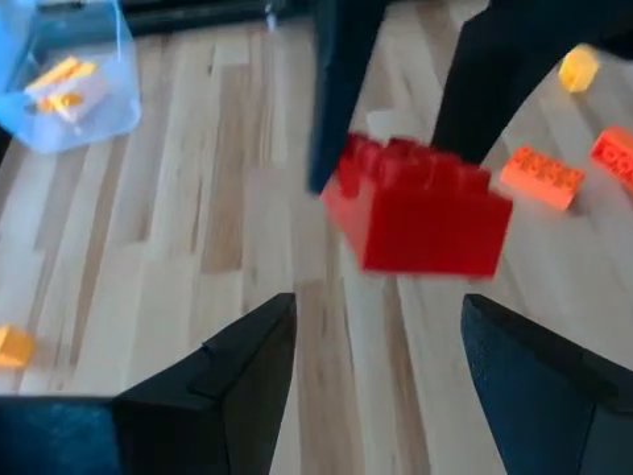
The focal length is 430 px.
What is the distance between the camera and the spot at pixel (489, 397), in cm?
8.9 centimetres
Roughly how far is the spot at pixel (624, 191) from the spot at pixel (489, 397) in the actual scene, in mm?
381 millimetres
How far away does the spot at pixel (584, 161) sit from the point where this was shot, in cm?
39.4 centimetres
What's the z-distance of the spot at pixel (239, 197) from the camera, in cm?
42.8 centimetres
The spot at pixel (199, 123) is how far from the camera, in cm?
49.2 centimetres
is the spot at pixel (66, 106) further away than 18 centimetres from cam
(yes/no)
yes
